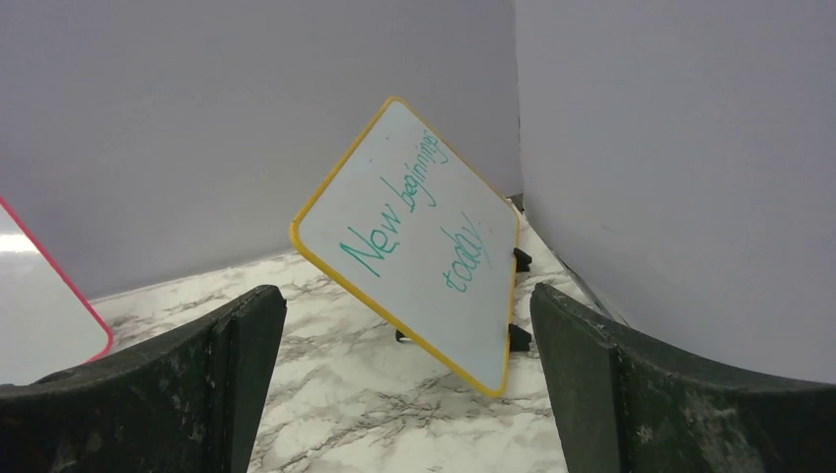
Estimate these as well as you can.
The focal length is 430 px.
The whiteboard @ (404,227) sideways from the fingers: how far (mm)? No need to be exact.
12 mm left
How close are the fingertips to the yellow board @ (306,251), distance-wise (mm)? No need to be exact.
236 mm
